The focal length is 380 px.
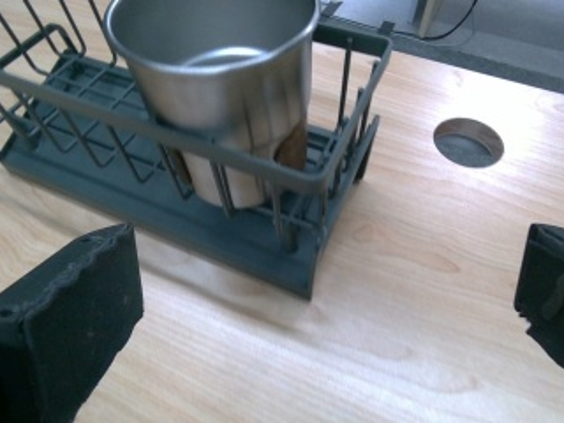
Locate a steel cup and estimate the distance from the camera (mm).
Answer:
[215, 83], 122 mm

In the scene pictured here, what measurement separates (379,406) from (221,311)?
0.094 metres

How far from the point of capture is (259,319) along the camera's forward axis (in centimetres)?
20.8

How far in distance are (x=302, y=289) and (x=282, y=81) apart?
11.5 cm

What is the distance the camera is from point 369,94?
16.4 cm

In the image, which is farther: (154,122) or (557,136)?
(557,136)

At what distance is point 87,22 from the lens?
1.256 feet

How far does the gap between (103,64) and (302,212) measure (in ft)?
0.618

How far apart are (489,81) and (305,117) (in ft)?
0.738

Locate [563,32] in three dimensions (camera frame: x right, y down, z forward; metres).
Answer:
(1.118, -0.712, 1.473)

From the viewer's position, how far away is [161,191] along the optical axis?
9.27 inches

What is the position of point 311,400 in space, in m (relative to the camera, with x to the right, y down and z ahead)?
(0.014, 0.092, 0.185)

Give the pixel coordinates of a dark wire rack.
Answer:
(55, 133)

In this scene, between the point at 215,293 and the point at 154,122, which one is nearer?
the point at 154,122

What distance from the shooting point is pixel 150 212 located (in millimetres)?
233

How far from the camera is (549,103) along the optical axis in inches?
11.59

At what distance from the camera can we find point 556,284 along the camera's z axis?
0.072 meters

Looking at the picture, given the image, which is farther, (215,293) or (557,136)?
(557,136)

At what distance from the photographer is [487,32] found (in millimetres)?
1492
